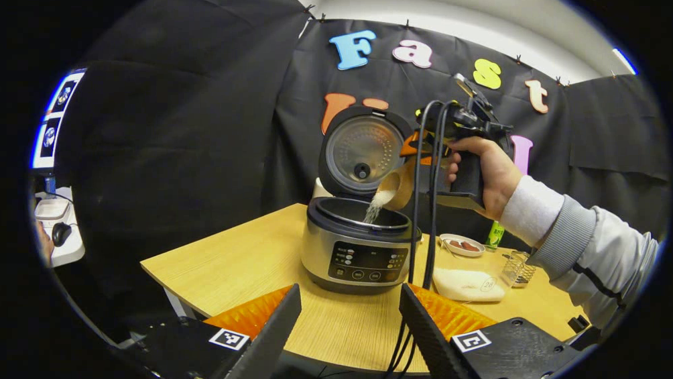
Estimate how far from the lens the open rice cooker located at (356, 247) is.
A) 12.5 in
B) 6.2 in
A

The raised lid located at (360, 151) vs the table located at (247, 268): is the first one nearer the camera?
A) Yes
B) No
B

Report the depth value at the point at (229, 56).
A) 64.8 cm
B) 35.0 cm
A

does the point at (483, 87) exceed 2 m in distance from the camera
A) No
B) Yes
A

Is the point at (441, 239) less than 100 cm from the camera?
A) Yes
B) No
A

